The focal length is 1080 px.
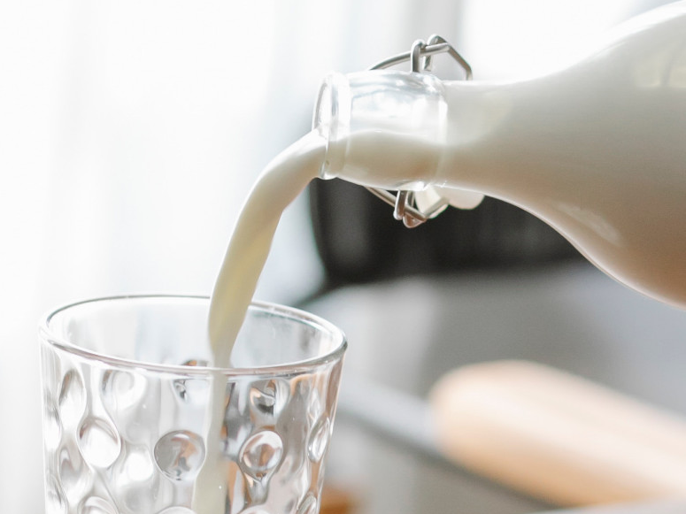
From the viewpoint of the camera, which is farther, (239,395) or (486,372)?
(486,372)

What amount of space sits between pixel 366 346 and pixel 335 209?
0.35m

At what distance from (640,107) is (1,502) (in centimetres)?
152

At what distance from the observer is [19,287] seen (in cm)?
161

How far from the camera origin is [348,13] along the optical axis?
78.7 inches

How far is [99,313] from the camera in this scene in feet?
1.31

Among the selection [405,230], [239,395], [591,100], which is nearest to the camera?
[239,395]

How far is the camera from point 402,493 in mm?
2166

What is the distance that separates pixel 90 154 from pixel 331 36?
0.55 meters

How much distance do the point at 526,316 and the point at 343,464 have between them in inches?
25.6

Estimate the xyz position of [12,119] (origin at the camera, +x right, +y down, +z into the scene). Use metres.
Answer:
(-0.46, -0.19, 1.53)

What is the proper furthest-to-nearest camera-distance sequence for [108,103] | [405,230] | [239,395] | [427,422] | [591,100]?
[405,230]
[427,422]
[108,103]
[591,100]
[239,395]

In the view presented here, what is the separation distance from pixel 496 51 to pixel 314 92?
625 mm

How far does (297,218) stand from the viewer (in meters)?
2.12

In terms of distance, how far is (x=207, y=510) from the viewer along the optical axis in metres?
0.35

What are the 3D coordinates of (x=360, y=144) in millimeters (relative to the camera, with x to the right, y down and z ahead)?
(6, -40, 384)

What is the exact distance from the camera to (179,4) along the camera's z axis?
1678 mm

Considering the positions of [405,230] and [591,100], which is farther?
[405,230]

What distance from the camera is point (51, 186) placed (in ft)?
5.28

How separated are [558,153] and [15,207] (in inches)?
50.6

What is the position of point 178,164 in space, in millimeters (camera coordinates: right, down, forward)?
(-270, -153, 1782)

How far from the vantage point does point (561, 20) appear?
2461 mm

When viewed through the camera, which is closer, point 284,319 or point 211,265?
point 284,319
